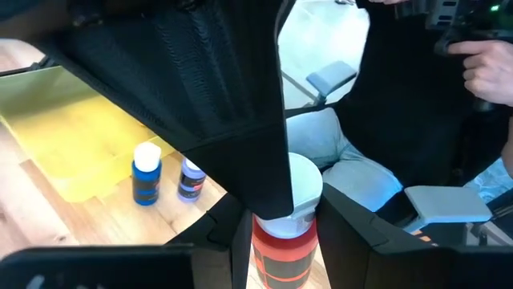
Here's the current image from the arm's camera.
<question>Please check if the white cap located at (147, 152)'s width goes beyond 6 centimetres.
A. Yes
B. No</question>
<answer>B</answer>
